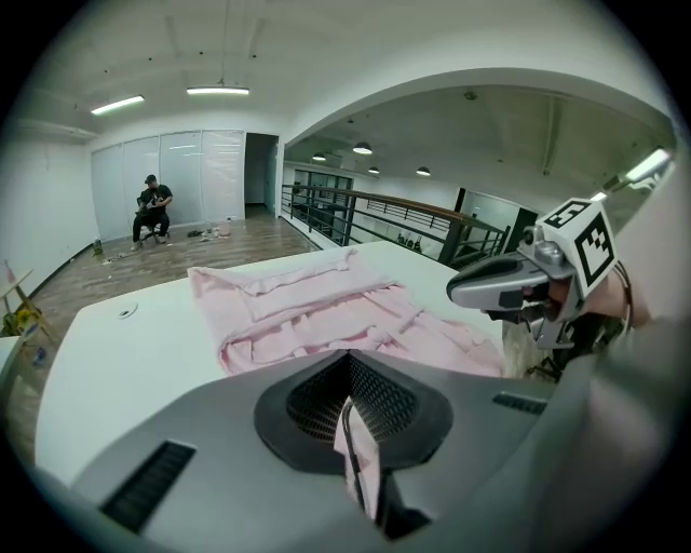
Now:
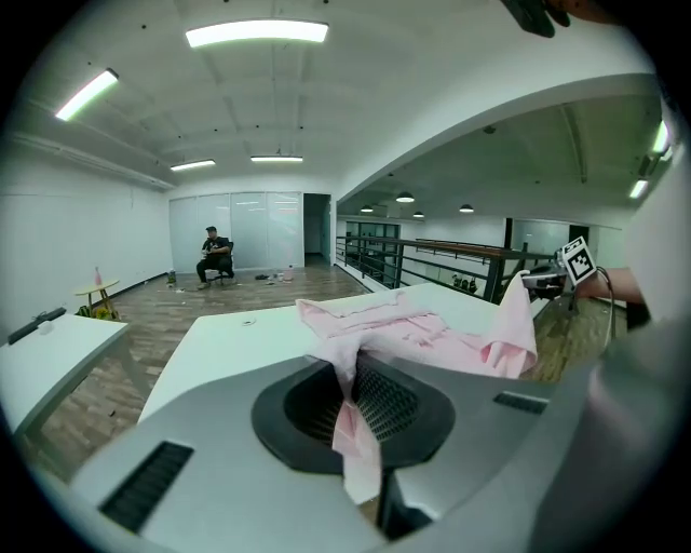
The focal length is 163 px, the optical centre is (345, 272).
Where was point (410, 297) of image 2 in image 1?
[364, 259]
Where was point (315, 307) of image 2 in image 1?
[219, 279]
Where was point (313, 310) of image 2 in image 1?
[215, 285]
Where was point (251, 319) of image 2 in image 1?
[131, 306]
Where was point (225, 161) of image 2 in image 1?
[156, 96]
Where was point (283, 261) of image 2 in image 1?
[220, 214]
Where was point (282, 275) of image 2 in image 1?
[218, 230]
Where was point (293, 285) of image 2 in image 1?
[230, 241]
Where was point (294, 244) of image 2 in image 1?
[233, 193]
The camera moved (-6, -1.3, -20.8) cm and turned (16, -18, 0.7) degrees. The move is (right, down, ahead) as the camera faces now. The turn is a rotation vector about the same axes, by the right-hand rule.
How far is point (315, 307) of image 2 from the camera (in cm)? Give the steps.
Same point in image 1: (219, 279)
Lens distortion: too large to triangulate
Estimated depth ~ 55.1 cm
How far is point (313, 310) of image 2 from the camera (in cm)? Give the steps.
Same point in image 1: (215, 285)
Lens distortion: too large to triangulate
Estimated depth ~ 54.6 cm
